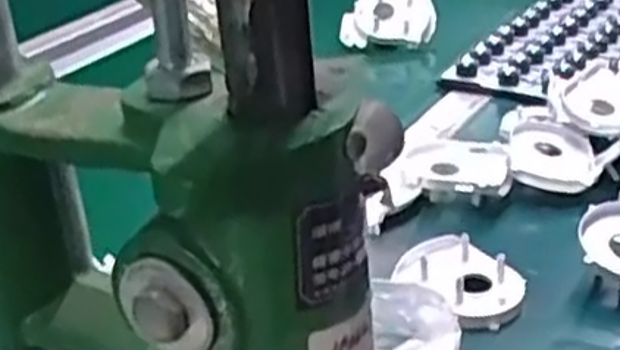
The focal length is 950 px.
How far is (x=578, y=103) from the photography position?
2.408ft

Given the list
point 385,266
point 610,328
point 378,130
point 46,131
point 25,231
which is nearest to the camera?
point 46,131

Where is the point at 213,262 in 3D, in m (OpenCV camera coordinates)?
(-0.024, 0.022, 0.239)

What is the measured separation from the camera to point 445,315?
0.528 meters

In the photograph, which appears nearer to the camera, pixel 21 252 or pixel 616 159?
pixel 21 252

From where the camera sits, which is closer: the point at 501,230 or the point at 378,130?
the point at 378,130

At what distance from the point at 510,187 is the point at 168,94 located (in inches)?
19.36

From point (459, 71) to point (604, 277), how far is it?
362mm

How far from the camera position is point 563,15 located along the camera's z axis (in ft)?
3.347

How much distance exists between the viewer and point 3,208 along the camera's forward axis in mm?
294

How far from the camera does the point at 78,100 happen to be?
0.278 meters

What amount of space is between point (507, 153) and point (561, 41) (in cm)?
28.5

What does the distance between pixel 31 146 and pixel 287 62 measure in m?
0.082

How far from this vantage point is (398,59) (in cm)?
100.5

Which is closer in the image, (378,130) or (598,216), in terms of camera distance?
(378,130)

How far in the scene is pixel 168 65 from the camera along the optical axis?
0.245 m

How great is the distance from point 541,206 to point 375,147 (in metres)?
0.404

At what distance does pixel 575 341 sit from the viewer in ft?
1.871

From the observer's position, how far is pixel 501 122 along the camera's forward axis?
814 millimetres

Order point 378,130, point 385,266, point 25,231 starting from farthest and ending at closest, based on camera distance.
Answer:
point 385,266, point 378,130, point 25,231

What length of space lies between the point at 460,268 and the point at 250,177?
1.408 feet

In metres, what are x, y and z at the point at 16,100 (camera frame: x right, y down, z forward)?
(-0.083, -0.021, 0.278)

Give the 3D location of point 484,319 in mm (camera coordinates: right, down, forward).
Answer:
(106, 89, 577)
